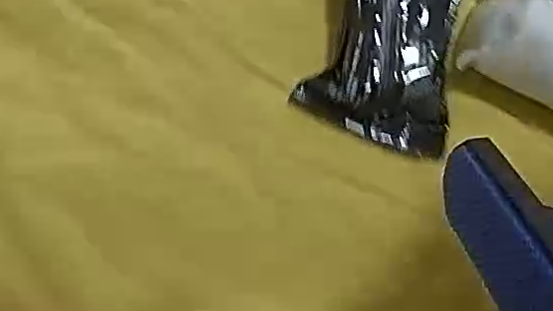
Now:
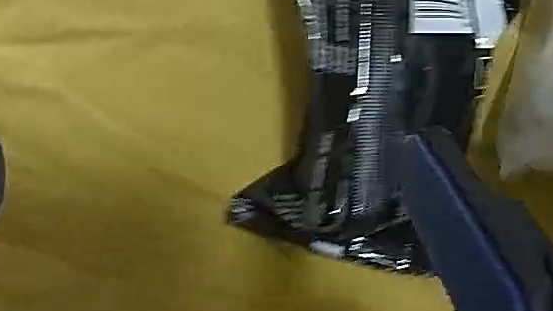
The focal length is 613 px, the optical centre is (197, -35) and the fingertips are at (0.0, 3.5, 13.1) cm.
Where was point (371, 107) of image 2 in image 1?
[385, 23]
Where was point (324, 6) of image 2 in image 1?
out of view
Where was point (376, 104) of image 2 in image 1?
[388, 21]
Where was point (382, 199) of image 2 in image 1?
[391, 83]
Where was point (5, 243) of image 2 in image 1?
[131, 108]
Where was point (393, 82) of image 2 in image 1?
[399, 12]
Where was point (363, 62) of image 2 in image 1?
out of view
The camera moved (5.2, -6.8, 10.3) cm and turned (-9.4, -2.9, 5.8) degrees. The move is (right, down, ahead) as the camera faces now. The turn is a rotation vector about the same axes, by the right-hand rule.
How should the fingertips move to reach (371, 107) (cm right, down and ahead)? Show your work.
Match in image 1: (385, 23)
Lens distortion: small
With the camera's turn undone = (385, 23) rotated by (9.4, 2.9, -5.8) degrees = (420, -99)
Disparity in y = -99 - 107 = -206 px
Pixels from centre = -99 - (-35) = -64 px
Depth = (focal length · move down - pixels from centre · move ahead) / disparity = (613 · (-6.8) - (-64) · 10.3) / (-206) = (-4168.4 - (-659.2)) / (-206) = -3509.2 / (-206) = 17.0 cm
Right of the camera ≈ 5.0 cm
Down from the camera ≈ 4.1 cm
Offset = (right, down, depth) - fingertips = (5.0, 4.1, 17.0) - (0.0, 3.5, 13.1) = (5.0, 0.6, 3.9) cm
Is that point where the fingertips would close? no
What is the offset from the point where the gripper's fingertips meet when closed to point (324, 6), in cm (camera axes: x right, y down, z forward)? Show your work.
Match in image 1: out of view, so can't triangulate
Depth by eye ≈ 17.8 cm
Right of the camera = (x - centre x) · depth / focal length = (324 - 197) · 17.8 / 613 = 3.7 cm
Down from the camera = (y - centre y) · depth / focal length = (6 - (-35)) · 17.8 / 613 = 1.2 cm
Offset = (right, down, depth) - fingertips = (3.7, 1.2, 17.8) - (0.0, 3.5, 13.1) = (3.7, -2.3, 4.7) cm
Is that point where the fingertips would close? no
